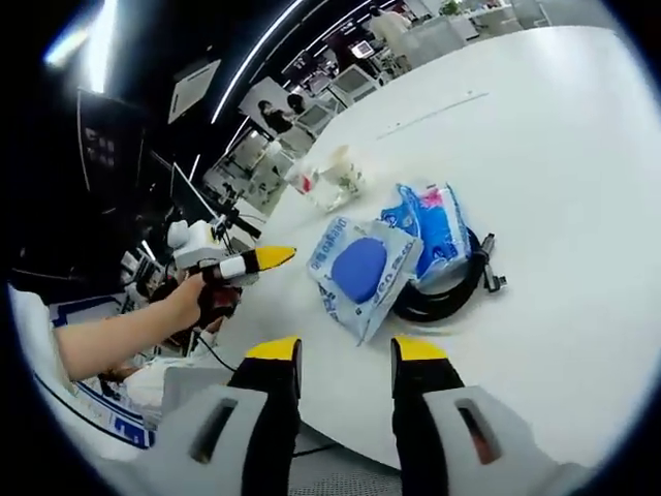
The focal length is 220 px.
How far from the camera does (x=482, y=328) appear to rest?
0.14 metres

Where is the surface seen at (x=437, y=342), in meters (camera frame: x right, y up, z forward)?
(0.086, -0.088, 0.164)

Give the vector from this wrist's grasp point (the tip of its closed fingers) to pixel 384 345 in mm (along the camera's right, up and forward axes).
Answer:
(33, -48, 71)

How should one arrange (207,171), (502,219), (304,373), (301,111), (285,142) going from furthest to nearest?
(207,171) > (285,142) > (301,111) > (304,373) > (502,219)

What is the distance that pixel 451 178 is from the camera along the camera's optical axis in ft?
0.84

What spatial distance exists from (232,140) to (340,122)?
5.19m

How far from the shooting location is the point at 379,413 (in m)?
0.15

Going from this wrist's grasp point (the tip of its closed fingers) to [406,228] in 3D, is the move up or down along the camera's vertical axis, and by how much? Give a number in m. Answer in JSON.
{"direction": "up", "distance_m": 0.071}

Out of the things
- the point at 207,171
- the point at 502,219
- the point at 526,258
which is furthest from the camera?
the point at 207,171

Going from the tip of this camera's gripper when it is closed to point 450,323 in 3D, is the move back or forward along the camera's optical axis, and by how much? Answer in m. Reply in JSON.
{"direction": "forward", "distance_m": 0.038}

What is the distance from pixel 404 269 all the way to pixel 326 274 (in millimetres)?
164

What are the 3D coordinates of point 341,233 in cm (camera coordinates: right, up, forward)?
(0.1, 1.5, 33.2)

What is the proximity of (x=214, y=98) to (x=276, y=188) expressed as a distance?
268.1cm

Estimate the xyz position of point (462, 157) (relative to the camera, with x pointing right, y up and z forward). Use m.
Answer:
(0.175, 0.123, 0.261)

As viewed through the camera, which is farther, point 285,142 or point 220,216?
point 285,142

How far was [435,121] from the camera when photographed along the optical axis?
1.184ft

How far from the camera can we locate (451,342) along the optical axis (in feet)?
0.51

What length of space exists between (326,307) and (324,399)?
0.12 metres

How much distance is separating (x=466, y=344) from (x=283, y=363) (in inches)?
5.84

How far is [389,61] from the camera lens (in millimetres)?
2241

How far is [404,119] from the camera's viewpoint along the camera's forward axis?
45.9 centimetres

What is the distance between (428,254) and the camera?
0.630ft

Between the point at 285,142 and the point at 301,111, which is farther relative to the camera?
the point at 285,142

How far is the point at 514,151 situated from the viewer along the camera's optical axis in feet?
0.64

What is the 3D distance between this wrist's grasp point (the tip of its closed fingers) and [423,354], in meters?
0.05

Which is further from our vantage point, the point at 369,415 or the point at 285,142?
the point at 285,142

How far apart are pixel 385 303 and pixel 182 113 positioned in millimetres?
4196
